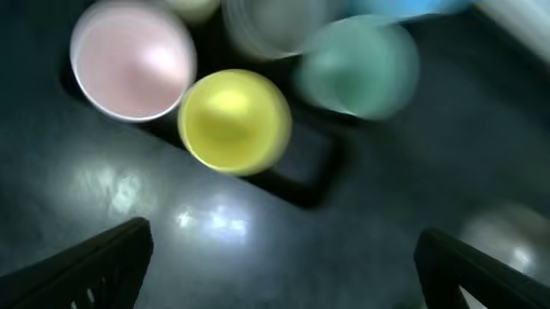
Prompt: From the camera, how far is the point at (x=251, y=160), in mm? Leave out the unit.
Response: 206

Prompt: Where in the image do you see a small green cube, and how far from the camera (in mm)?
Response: No small green cube in view

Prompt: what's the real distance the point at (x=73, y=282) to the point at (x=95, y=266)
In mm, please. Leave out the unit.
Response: 9

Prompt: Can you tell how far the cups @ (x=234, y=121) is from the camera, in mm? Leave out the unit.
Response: 204

